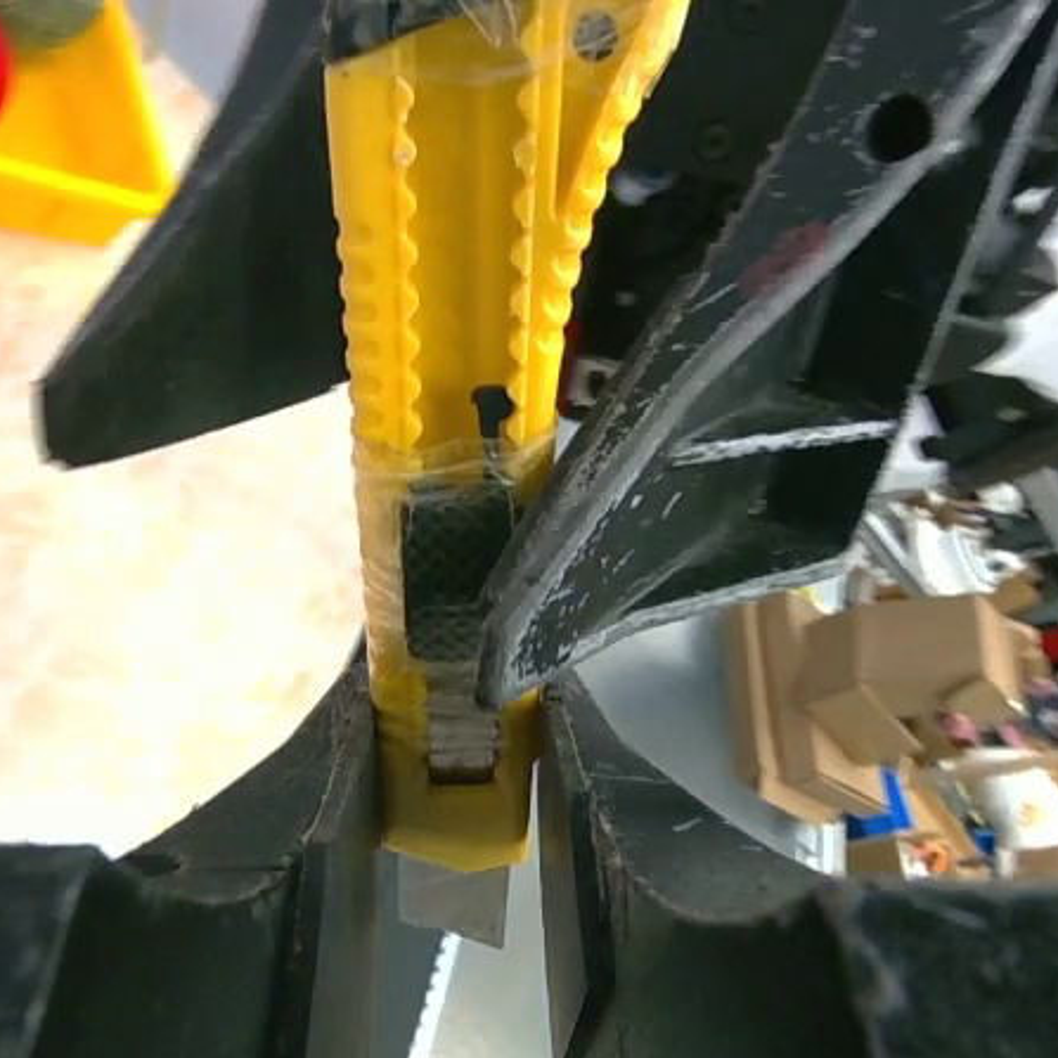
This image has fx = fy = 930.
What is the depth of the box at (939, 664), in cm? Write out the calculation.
Physical size ≈ 22.6 cm
Endpoints: (801, 704), (1027, 639)
Size in pixels = √((1027 − 801)² + (704 − 639)²) = 235 px
Depth = focal length × physical size / size in pixels = 930 × 22.6 / 235 = 89.4 cm
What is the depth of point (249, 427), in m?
0.615
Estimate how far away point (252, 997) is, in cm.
5.2
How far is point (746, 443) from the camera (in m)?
0.119
